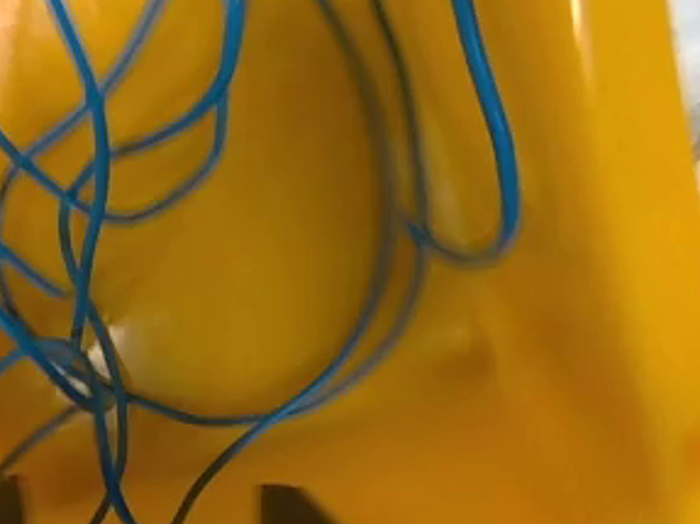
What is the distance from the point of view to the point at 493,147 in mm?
162

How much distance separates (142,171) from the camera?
15.8 centimetres

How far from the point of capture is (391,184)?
164 mm

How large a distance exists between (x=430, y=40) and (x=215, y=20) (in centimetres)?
3.4

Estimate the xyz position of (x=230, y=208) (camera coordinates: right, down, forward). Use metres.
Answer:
(-0.020, -0.009, 0.161)

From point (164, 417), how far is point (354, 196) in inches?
2.08

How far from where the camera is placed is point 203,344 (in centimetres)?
16.8

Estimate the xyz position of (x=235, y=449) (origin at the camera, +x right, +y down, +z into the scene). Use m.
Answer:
(-0.021, 0.035, 0.175)

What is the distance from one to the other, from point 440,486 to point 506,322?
33mm

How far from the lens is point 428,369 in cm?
17.4

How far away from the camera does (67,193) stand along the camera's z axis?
15.7cm

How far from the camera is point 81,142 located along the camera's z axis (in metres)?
0.15

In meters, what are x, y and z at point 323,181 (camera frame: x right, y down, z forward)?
(-0.005, -0.013, 0.162)

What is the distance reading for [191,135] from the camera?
0.16m

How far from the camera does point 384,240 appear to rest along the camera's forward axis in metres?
0.17

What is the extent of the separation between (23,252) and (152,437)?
1.65 inches

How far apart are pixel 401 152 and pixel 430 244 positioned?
0.02m
